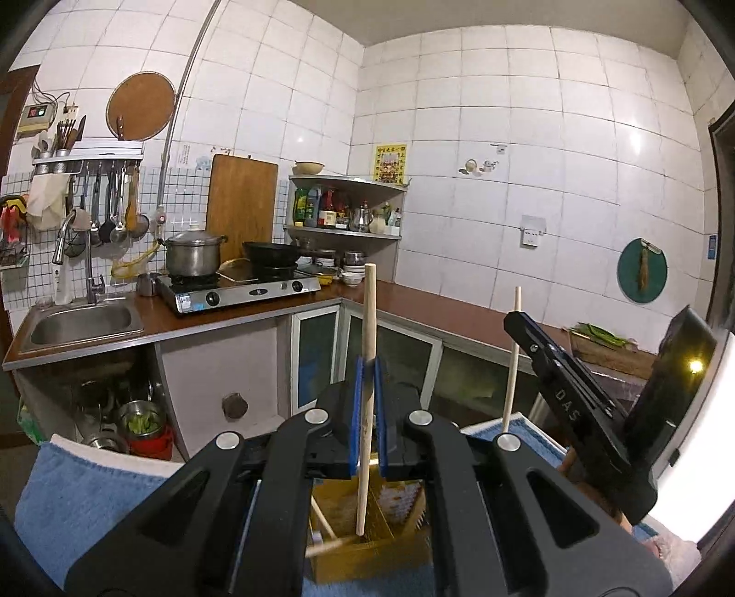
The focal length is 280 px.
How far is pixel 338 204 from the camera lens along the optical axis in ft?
5.680

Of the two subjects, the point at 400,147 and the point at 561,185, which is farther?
the point at 400,147

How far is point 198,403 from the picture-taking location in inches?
36.72

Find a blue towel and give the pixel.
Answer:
(92, 496)

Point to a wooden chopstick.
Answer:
(367,391)

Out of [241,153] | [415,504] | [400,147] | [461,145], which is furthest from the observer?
[400,147]

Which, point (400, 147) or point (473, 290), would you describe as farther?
point (400, 147)

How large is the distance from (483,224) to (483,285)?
0.355 m

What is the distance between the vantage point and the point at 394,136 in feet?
5.787

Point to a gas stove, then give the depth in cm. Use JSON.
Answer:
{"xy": [239, 290], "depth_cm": 102.8}

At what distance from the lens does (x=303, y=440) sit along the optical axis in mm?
68

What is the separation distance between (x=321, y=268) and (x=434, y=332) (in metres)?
0.827

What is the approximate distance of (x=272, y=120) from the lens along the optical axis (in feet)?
4.654

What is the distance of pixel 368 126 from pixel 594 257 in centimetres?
176.4

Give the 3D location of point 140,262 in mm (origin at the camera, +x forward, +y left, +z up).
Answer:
(1014, 1064, 143)

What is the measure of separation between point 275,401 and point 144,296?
83.0cm

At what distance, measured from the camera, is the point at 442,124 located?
5.094 ft

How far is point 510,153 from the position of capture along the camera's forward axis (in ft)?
4.396

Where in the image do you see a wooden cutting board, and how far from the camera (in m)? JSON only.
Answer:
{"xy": [241, 202], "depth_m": 1.411}

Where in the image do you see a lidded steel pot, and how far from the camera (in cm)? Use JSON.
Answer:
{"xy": [193, 255], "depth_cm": 93.8}

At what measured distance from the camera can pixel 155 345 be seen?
718 mm

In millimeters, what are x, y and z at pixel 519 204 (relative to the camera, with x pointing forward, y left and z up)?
(1367, -847, 495)

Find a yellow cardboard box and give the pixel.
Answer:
(363, 551)
